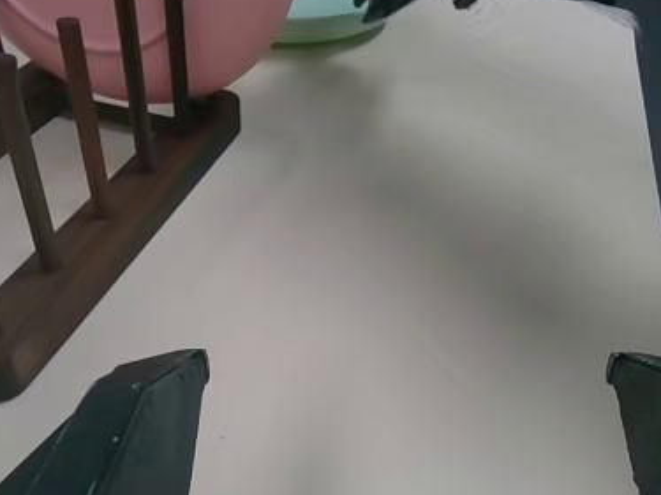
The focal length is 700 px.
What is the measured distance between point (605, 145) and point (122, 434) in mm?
362

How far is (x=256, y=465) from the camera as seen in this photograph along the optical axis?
0.21 m

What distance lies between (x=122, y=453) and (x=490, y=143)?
329 mm

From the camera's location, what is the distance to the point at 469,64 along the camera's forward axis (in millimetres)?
448

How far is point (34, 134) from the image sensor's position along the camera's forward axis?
34.5 cm

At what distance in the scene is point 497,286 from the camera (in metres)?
0.28

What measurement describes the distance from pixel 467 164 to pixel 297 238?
0.350ft

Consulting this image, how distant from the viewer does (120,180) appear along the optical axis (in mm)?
288

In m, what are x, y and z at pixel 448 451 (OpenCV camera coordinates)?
(0.037, 0.065, 0.214)

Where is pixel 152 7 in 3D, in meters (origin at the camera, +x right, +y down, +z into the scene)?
(-0.072, -0.097, 0.295)

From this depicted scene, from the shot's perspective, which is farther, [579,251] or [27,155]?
[579,251]

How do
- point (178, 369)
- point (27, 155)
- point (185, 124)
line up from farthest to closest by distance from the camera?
point (185, 124) > point (27, 155) > point (178, 369)

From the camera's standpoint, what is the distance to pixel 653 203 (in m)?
0.34

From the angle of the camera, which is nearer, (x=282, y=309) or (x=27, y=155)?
(x=27, y=155)

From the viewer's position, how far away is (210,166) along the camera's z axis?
334mm

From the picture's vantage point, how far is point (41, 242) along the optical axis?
0.765 ft

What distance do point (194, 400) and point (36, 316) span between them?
14.7 cm

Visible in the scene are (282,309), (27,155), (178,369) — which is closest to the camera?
(178,369)

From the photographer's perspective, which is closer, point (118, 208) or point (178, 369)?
point (178, 369)

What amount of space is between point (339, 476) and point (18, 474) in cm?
15.1

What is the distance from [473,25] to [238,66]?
240 millimetres

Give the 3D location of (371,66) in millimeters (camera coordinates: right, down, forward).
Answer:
(25, -110, 435)

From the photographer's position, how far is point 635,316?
272mm
